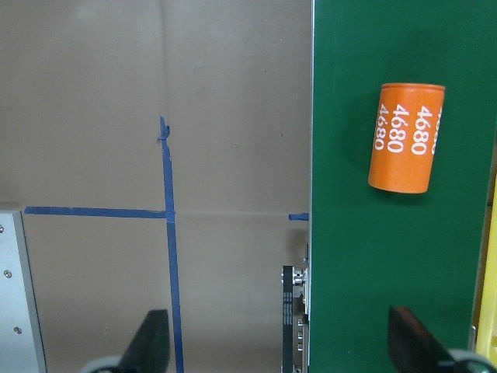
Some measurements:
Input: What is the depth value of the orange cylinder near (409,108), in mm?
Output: The depth is 269 mm.
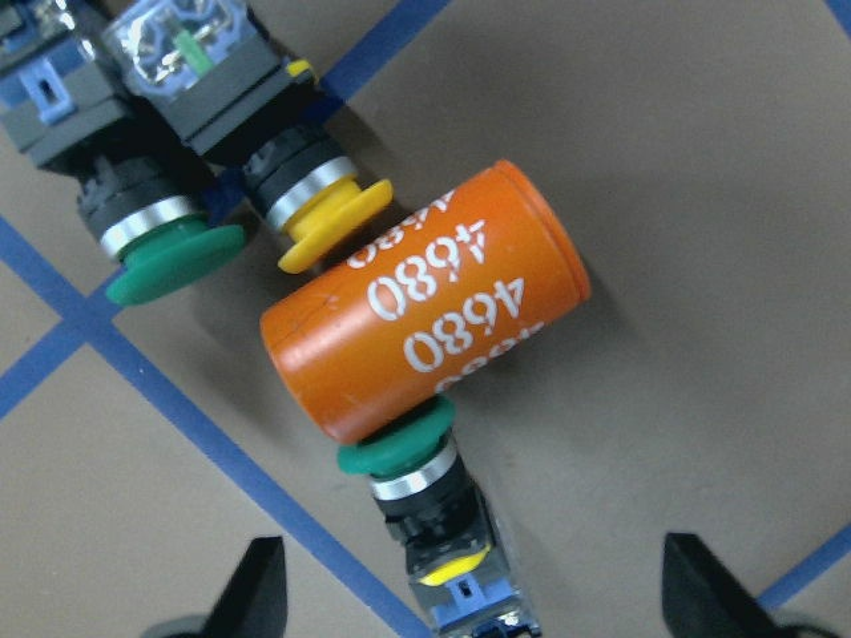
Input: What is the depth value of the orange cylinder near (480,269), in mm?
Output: The depth is 152 mm.
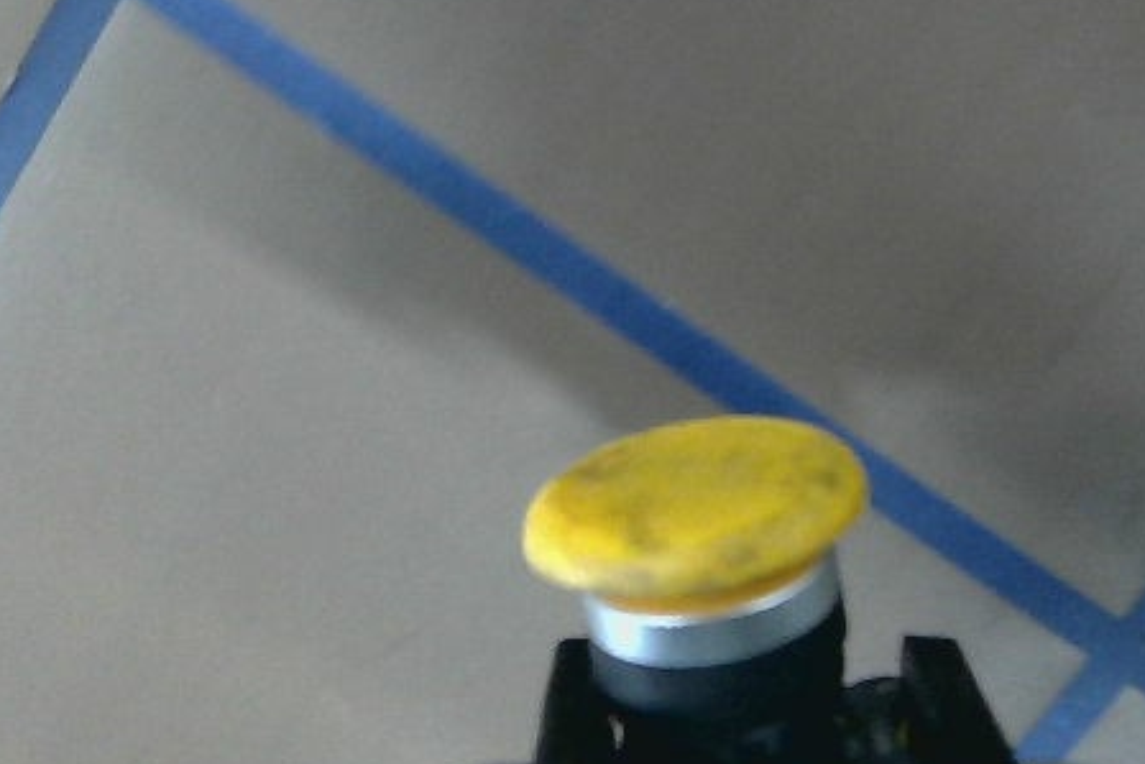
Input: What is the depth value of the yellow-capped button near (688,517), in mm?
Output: The depth is 144 mm.
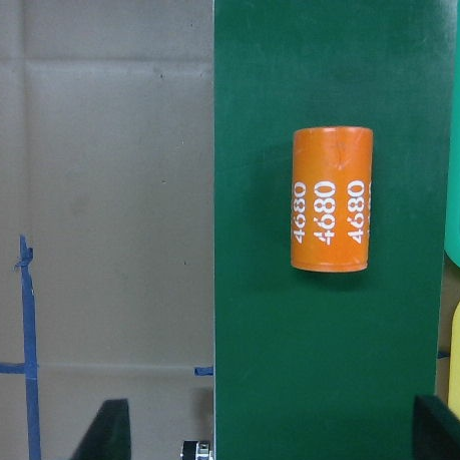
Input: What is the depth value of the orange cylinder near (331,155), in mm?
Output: The depth is 269 mm.
